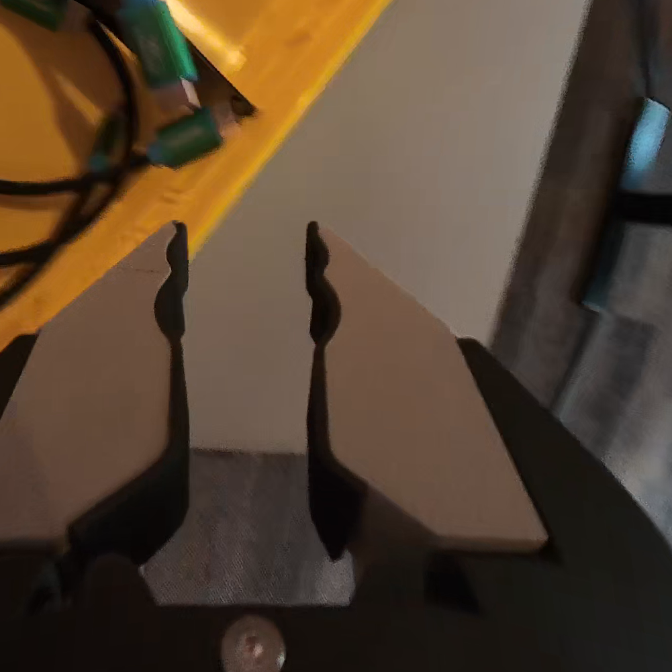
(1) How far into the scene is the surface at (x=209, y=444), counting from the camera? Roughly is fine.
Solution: 13 in
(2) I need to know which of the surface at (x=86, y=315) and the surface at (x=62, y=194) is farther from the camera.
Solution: the surface at (x=62, y=194)
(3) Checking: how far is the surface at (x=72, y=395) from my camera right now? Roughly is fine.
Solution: 3 in
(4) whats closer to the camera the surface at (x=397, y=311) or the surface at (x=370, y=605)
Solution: the surface at (x=370, y=605)
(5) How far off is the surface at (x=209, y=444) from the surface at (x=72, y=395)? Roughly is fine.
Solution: 11 in
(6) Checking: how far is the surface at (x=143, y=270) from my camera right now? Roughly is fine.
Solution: 4 in
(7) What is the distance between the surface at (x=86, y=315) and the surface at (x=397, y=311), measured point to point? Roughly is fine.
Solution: 2 in
